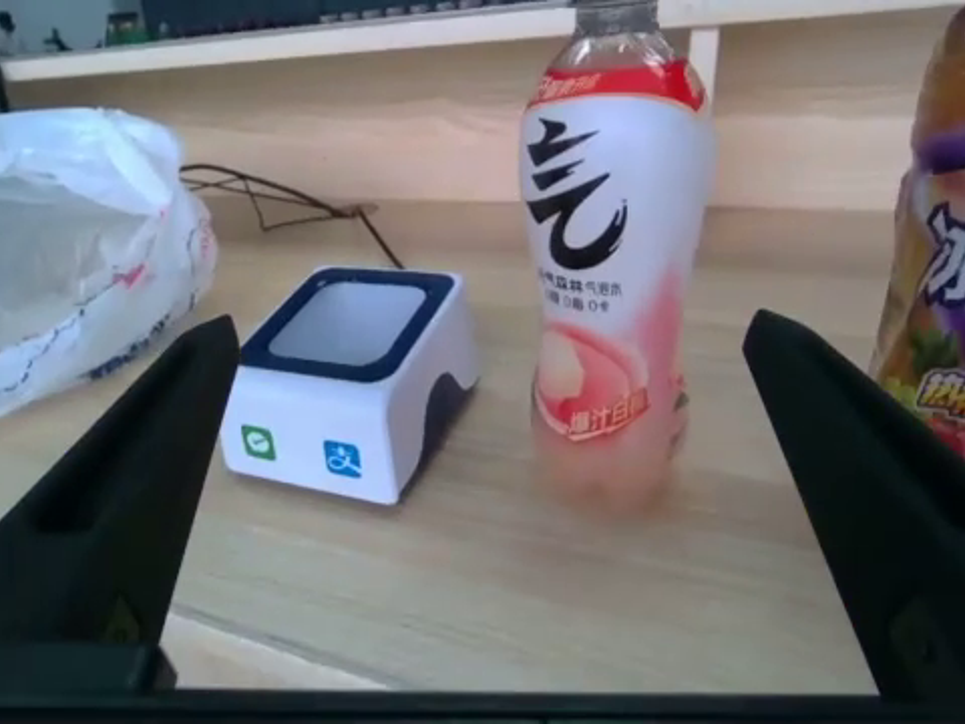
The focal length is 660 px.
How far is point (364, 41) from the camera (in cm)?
54.1
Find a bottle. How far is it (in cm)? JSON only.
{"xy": [618, 123], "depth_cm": 19.5}
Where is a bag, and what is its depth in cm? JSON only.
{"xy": [11, 238], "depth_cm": 56.7}
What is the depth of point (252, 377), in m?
0.30
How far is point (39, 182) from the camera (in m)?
0.55
